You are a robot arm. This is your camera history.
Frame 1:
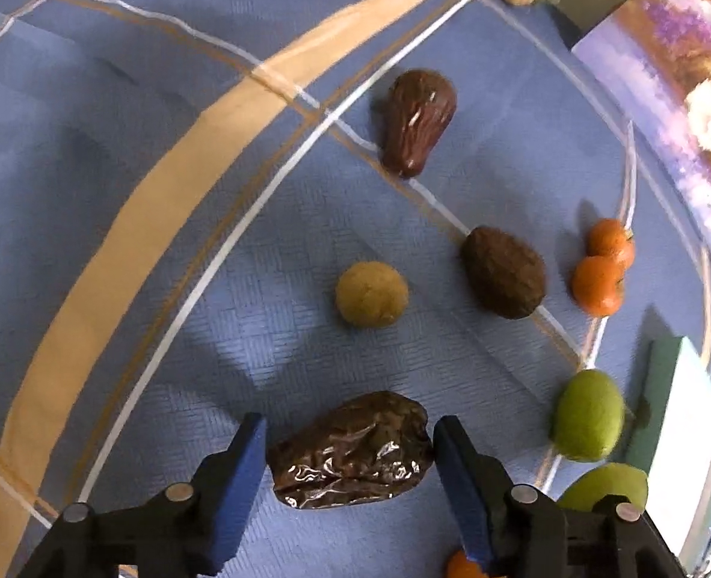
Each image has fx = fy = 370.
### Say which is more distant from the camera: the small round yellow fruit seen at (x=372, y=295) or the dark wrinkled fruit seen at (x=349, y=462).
small round yellow fruit

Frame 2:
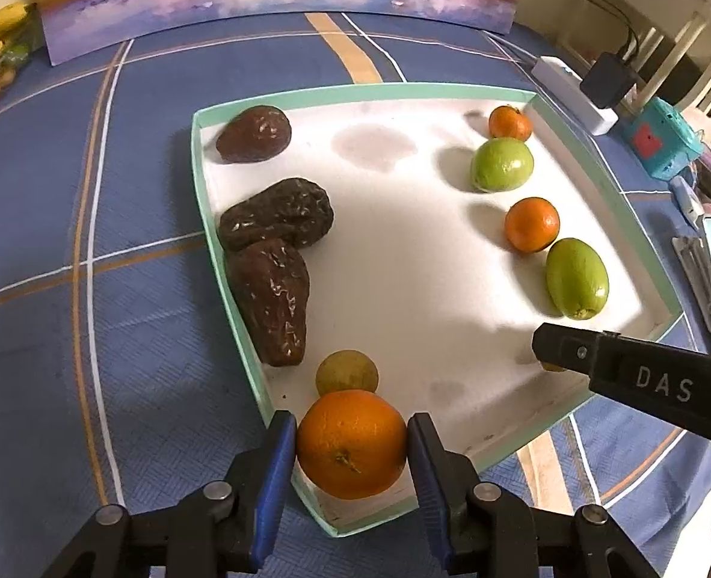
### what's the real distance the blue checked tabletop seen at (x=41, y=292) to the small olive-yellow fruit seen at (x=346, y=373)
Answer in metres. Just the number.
0.176

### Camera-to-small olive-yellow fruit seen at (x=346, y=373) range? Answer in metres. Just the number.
0.144

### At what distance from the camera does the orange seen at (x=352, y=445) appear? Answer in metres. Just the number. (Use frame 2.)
0.106

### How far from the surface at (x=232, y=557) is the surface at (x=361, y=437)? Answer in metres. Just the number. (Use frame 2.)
0.057

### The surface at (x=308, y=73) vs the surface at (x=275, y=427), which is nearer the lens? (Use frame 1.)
surface at (x=275, y=427)

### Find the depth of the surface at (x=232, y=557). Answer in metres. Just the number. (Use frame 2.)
0.057

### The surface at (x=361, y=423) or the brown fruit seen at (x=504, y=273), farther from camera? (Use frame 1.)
brown fruit seen at (x=504, y=273)

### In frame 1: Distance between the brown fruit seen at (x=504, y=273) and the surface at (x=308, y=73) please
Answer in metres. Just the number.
0.130

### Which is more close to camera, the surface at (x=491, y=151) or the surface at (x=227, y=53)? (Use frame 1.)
surface at (x=227, y=53)

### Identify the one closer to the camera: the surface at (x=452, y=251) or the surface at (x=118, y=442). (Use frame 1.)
surface at (x=118, y=442)

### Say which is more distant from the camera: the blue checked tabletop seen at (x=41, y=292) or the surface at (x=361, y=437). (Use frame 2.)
blue checked tabletop seen at (x=41, y=292)

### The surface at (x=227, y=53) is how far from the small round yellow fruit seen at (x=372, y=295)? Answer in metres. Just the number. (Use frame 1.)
0.137

